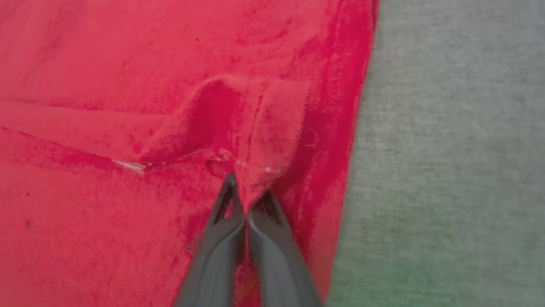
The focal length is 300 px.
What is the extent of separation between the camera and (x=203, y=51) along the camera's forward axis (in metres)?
0.128

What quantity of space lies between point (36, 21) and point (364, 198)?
0.201 metres

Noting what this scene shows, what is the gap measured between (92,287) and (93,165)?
0.049 m

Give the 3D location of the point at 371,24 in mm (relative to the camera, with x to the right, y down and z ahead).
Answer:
(39, -51, 122)

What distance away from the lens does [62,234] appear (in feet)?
0.352

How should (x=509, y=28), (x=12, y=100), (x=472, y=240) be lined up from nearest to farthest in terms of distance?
(x=472, y=240), (x=509, y=28), (x=12, y=100)

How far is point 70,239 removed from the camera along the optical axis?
0.348ft

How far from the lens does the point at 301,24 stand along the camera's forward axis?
12.6cm

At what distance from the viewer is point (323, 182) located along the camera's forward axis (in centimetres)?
10.3

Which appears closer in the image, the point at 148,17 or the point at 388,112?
the point at 388,112

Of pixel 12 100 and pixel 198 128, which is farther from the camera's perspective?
pixel 12 100

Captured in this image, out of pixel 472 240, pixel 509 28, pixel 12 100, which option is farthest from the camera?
pixel 12 100

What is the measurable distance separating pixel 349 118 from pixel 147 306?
0.097 m

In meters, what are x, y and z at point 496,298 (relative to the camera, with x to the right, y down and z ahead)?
(0.066, 0.043, 0.088)

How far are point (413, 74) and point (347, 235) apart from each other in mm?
64

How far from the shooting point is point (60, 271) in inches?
4.03

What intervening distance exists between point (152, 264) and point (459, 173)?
108 millimetres

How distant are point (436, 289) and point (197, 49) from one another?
4.98 inches

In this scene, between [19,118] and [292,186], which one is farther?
[19,118]

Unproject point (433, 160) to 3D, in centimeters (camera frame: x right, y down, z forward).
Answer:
(5.3, 0.2, 10.2)

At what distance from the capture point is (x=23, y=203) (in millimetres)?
115

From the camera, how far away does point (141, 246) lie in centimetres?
10.2

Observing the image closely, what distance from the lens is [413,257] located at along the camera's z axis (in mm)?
94
